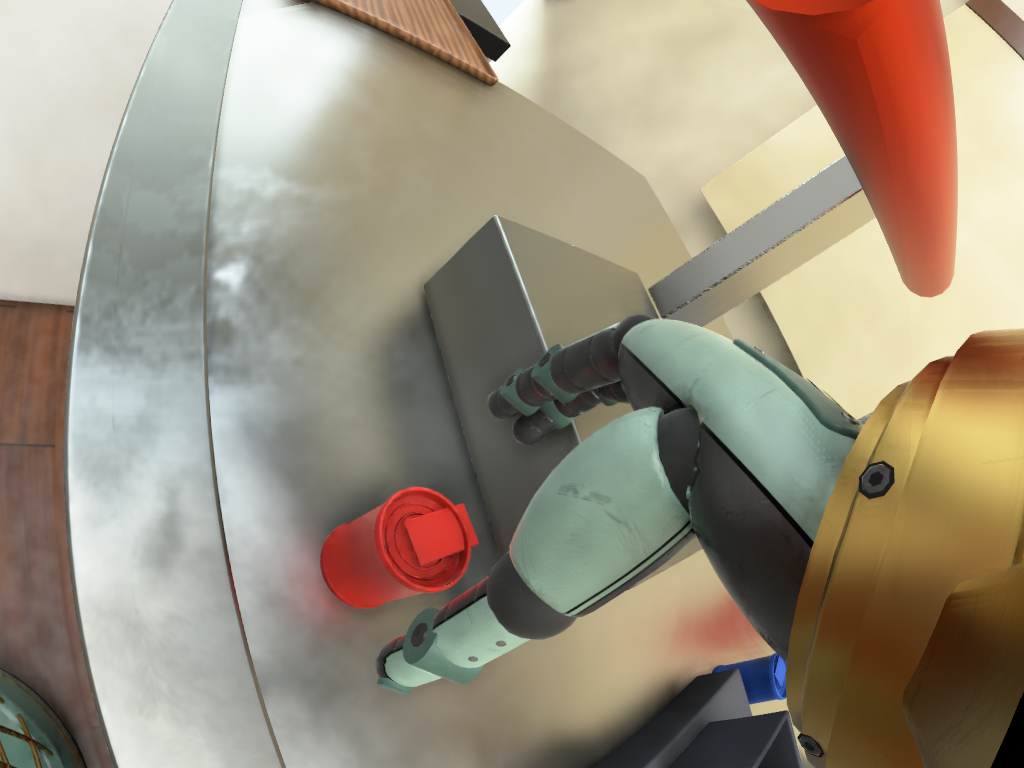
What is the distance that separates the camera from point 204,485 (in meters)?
0.133

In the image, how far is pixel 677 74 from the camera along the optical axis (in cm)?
108.8

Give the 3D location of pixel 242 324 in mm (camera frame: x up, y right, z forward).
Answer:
(23, -104, 178)

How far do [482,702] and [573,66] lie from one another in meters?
1.595

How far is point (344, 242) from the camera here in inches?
9.30

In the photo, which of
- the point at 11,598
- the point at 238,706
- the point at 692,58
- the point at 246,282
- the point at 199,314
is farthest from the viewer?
the point at 692,58

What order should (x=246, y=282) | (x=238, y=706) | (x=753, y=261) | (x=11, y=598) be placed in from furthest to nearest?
(x=11, y=598) → (x=753, y=261) → (x=246, y=282) → (x=238, y=706)

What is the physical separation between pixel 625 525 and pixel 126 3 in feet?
2.623

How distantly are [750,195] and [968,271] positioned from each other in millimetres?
463

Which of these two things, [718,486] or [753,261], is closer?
[718,486]

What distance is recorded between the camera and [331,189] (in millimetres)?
247

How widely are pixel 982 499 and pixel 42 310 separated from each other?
1303 millimetres

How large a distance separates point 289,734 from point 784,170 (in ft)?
3.596

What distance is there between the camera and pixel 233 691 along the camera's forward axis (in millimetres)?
109

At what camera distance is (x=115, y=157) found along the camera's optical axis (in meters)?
0.150

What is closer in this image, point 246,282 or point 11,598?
point 246,282

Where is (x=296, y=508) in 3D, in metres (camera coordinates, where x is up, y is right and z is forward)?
(-0.043, -0.074, 0.162)

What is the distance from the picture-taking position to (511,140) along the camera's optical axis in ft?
1.461

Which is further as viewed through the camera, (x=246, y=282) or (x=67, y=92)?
(x=67, y=92)

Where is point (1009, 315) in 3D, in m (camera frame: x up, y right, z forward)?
(0.115, 0.833, 0.558)

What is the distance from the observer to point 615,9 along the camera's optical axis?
121.8 centimetres

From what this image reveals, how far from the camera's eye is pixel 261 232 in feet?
0.665

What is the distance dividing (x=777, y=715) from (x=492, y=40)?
0.864 m
